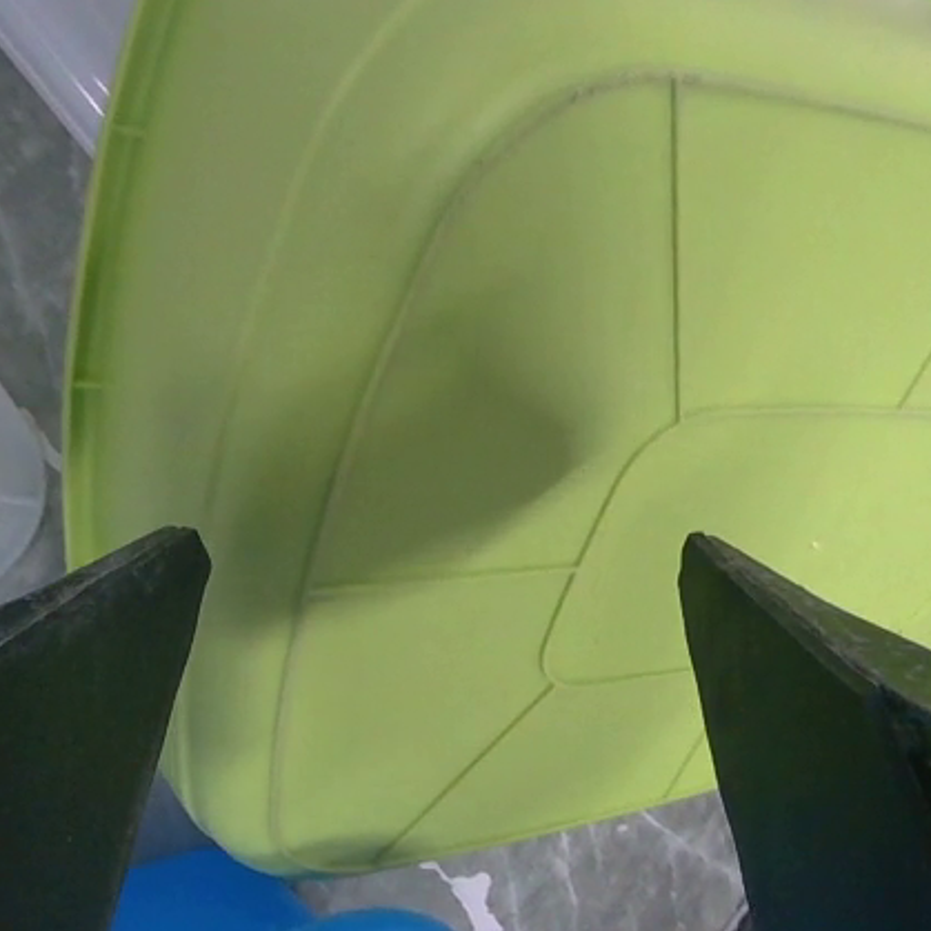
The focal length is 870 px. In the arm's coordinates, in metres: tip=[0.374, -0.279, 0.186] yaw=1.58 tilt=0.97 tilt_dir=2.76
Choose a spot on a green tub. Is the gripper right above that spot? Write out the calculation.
Green tub: at (656, 354)
Going straight down, the gripper lands at: (431, 546)
Error right in the picture: about 0.036 m
Error up in the picture: about 0.036 m
Picture right, in the arm's axes = (cos(yaw), sin(yaw)) = (cos(1.58), sin(1.58)) = (-0.009, 1.000)
Picture up, in the arm's axes = (-sin(yaw), cos(yaw)) = (-1.000, -0.009)
Move = error right * picture right + error up * picture up = 0.036 * (-0.009, 1.000) + 0.036 * (-1.000, -0.009) = (-0.036, 0.036) m
Target = tip + move = (0.374, -0.279) + (-0.036, 0.036) = (0.338, -0.243) m
Distance to move = sqrt((-0.036)^2 + 0.036^2) = 0.051 m
Lined up (within 0.02 m)? 0.051 >= 0.02, so no
